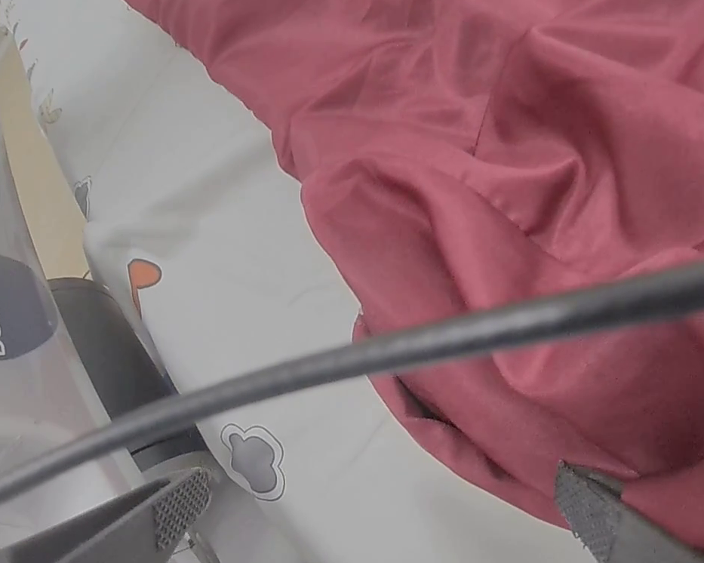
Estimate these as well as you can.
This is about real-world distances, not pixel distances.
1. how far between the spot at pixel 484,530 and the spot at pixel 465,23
The spot at pixel 465,23 lies at a distance from the spot at pixel 484,530 of about 0.229 metres.
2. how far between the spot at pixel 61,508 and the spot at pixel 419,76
The spot at pixel 419,76 lies at a distance from the spot at pixel 61,508 of about 0.236 metres.
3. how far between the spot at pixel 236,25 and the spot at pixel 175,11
The spot at pixel 175,11 lies at a distance from the spot at pixel 236,25 of about 0.096 metres.
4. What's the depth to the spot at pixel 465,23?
From the lens, the spot at pixel 465,23 is about 0.159 metres away.
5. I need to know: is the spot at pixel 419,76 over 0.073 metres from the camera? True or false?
true
